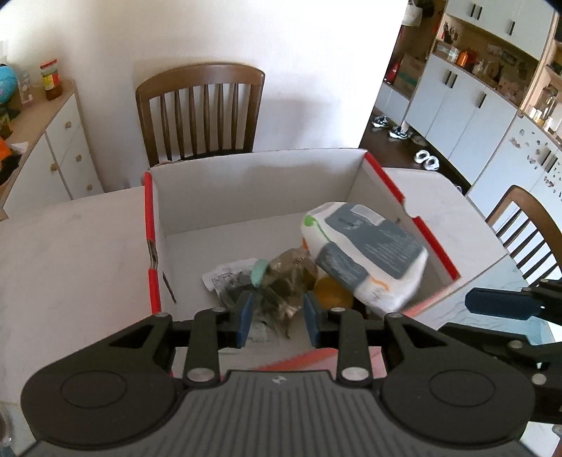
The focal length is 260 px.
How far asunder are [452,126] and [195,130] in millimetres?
2043

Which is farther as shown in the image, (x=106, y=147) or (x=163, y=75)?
(x=106, y=147)

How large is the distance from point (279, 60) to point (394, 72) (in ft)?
6.696

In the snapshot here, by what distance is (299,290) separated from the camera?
0.823 feet

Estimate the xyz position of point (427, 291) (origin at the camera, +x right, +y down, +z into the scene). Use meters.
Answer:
(0.170, 0.064, 0.260)

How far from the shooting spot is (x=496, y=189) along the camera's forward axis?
1.485m

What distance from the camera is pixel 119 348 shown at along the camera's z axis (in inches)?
2.46

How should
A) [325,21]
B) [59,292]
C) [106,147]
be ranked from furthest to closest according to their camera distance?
1. [106,147]
2. [325,21]
3. [59,292]

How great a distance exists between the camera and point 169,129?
2.724 feet

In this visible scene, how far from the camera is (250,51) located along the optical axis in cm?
76.9

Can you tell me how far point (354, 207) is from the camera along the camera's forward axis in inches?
9.96

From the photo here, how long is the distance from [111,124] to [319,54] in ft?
2.754

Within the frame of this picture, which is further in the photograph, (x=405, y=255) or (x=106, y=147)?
(x=106, y=147)

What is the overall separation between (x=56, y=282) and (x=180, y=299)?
0.180 m

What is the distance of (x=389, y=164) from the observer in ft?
6.566

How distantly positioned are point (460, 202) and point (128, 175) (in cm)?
118.0

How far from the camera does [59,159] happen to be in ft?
1.732

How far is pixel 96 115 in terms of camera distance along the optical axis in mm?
721

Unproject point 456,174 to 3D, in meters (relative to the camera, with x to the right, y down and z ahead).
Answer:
(1.571, -0.530, 1.898)

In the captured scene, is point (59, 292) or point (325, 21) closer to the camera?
point (59, 292)

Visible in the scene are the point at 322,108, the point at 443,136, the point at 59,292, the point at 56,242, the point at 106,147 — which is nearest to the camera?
the point at 59,292

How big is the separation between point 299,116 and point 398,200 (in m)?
0.914

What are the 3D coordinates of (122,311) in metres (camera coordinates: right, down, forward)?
(-0.175, 0.086, 0.250)
